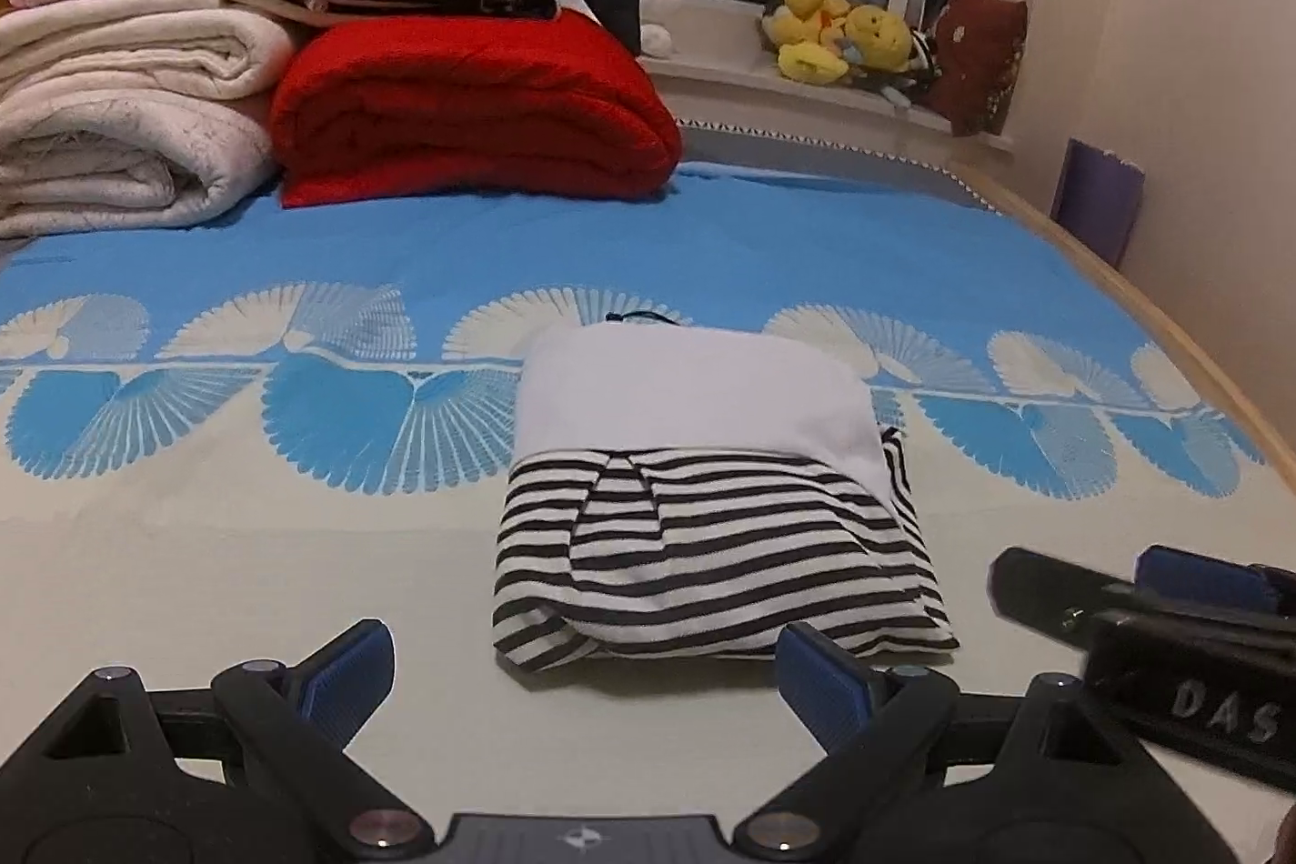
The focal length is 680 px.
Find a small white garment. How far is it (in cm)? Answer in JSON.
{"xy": [604, 387], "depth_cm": 44.8}
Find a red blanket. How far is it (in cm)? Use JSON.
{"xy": [396, 104], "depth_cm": 76.9}
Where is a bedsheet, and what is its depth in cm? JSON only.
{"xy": [175, 453], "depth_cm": 47.1}
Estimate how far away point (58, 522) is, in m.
0.404
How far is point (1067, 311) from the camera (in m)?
0.837
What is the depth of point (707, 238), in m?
0.849
